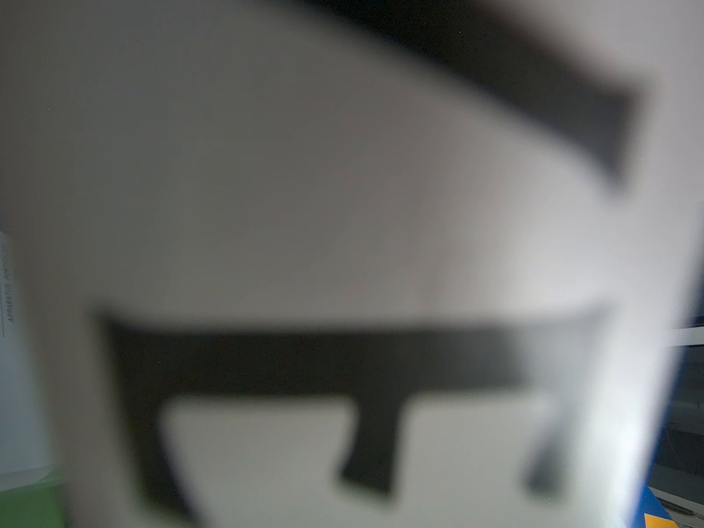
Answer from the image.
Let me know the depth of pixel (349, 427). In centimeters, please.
Approximately 7.6 centimeters.
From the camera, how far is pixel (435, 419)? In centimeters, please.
Around 7.8 centimeters.
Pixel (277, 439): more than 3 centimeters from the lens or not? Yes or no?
Yes
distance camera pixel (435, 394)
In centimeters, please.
Around 7.6 centimeters.
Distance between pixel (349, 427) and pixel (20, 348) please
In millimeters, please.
~246 millimeters
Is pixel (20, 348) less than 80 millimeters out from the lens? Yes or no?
No
